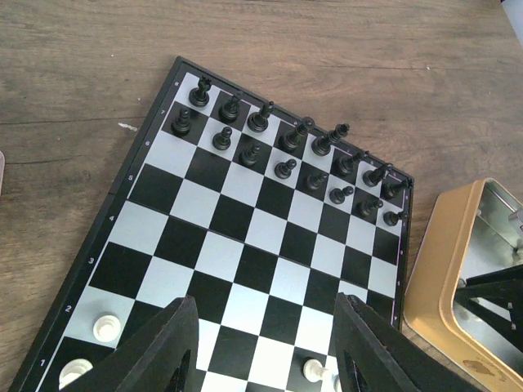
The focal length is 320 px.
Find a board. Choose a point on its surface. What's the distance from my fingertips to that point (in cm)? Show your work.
Where the fingertips would meet: pixel (266, 315), depth ~ 9.5 cm
Board: pixel (191, 222), depth ~ 24.8 cm
Forward = object depth - fingertip depth = 24.8 - 9.5 = 15.3 cm
Right of the fingertips ~ -5.7 cm
Down from the fingertips ~ -1.6 cm
Distance = sqrt(forward**2 + right**2 + down**2) = sqrt(15.3**2 + (-5.7)**2 + (-1.6)**2) = 16.4 cm
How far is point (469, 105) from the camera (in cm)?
48.0
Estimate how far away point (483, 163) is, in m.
0.452
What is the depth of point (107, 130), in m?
0.259
